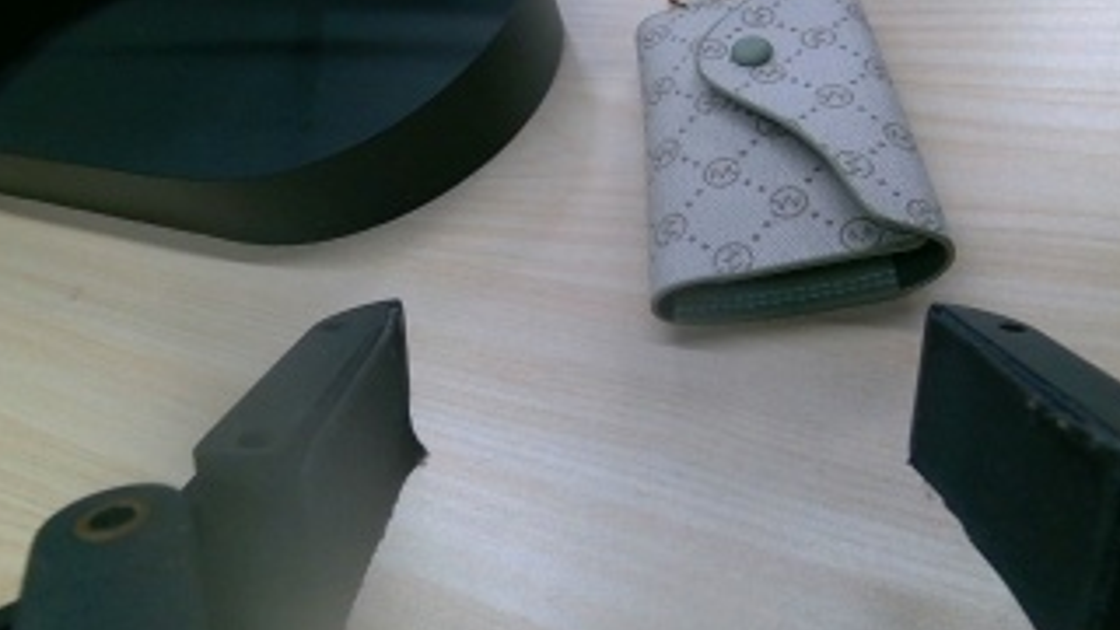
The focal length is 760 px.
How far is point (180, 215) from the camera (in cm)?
24.0
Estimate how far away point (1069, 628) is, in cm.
7.2
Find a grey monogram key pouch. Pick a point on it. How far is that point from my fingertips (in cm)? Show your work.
Where the fingertips would meet: at (653, 344), depth ~ 11.2 cm
Grey monogram key pouch: at (792, 208), depth ~ 16.9 cm
Ahead = object depth - fingertip depth = 16.9 - 11.2 = 5.7 cm
Right of the fingertips ~ 3.5 cm
Down from the fingertips ~ -2.7 cm
Total distance = sqrt(ahead**2 + right**2 + down**2) = sqrt(5.7**2 + 3.5**2 + (-2.7)**2) = 7.2 cm
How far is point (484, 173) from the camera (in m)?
0.232
